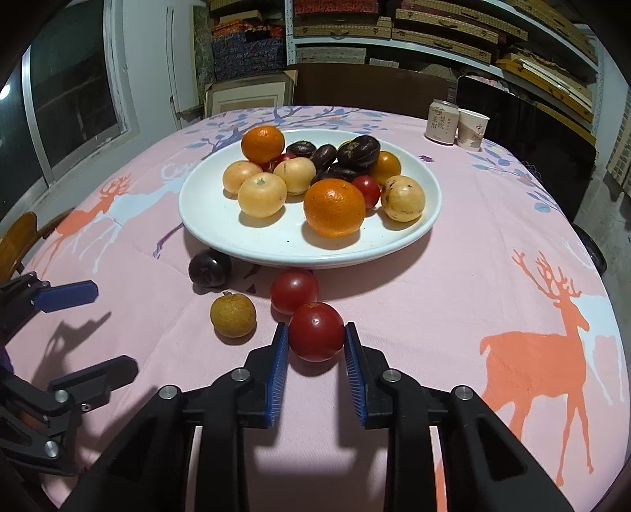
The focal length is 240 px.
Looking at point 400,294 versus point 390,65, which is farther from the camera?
point 390,65

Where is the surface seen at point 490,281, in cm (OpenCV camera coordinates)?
(14.7, 1.1, 16.8)

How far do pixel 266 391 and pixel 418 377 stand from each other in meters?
0.09

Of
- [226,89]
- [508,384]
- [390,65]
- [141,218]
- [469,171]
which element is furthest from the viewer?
[226,89]

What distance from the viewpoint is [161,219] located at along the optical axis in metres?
0.23

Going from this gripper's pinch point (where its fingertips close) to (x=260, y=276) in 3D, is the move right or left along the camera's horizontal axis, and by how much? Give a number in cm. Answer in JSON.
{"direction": "left", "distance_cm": 4.3}

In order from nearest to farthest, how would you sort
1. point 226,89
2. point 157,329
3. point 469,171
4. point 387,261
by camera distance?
point 157,329
point 387,261
point 469,171
point 226,89

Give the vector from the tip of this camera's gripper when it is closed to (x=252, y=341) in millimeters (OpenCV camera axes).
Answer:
(-41, 9, 13)

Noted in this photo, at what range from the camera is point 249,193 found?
18.9 cm

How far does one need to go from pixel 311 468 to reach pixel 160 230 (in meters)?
0.25

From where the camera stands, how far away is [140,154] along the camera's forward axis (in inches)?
15.36

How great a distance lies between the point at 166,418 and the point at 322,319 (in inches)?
3.23

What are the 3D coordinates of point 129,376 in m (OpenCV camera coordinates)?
(-0.096, 0.055, 0.088)

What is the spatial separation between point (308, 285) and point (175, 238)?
155 mm

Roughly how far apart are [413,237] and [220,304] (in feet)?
0.42

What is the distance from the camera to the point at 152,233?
216 mm

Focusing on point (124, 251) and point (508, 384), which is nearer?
point (508, 384)

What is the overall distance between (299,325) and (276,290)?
0.106ft

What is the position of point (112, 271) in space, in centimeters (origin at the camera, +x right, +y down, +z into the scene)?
(-20.3, 0.3, 17.9)

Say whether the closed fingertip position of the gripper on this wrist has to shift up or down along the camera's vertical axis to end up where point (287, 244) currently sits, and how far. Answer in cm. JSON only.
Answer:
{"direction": "up", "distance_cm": 5.5}

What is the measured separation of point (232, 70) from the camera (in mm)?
1150

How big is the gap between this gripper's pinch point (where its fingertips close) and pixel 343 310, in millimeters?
33

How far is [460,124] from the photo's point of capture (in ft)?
1.21

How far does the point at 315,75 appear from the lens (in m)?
1.02

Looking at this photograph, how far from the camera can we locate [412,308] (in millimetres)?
156

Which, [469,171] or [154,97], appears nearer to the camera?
[469,171]

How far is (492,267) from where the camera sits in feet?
0.58
